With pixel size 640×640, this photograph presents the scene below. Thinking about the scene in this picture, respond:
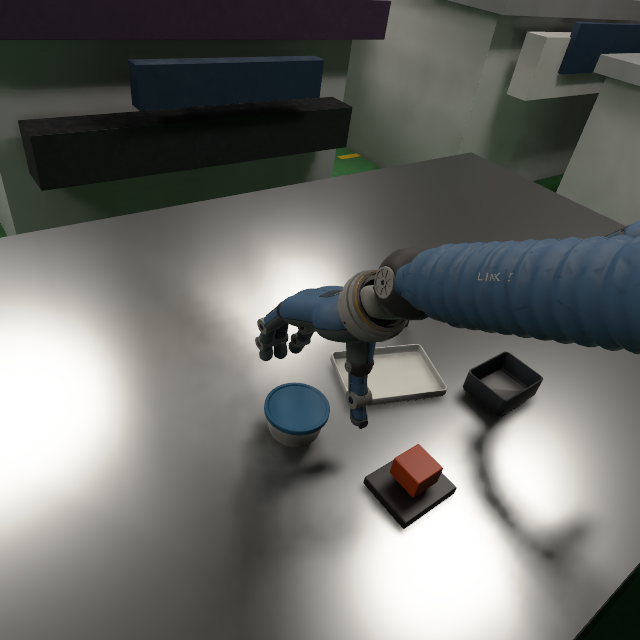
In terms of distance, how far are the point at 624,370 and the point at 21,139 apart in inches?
89.89

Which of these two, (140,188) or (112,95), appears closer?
(112,95)

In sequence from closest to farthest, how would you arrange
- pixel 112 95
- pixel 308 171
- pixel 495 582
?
pixel 495 582, pixel 112 95, pixel 308 171

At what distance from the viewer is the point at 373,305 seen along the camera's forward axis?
0.581 meters

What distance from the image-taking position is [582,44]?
315.2 centimetres

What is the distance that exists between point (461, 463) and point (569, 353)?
43.5 cm

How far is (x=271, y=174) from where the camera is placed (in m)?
2.984

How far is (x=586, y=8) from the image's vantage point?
3224mm

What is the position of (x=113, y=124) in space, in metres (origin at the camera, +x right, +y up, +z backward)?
(-0.847, 0.802, -2.134)

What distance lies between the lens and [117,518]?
2.272 ft

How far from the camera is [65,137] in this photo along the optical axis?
2011mm

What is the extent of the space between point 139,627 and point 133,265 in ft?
2.502

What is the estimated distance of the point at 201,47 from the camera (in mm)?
2348

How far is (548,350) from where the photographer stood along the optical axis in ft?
3.627

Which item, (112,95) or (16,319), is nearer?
(16,319)

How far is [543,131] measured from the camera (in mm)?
3910

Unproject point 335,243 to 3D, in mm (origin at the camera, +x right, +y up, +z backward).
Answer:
(40, 198, -1350)

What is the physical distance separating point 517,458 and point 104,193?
88.33 inches

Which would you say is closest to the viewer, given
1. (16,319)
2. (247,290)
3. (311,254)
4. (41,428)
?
(41,428)

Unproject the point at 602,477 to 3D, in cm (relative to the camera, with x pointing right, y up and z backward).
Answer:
(46.3, -25.8, -85.3)

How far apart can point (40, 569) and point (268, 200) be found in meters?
1.098

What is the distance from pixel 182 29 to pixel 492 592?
227.5cm

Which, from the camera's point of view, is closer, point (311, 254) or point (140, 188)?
point (311, 254)
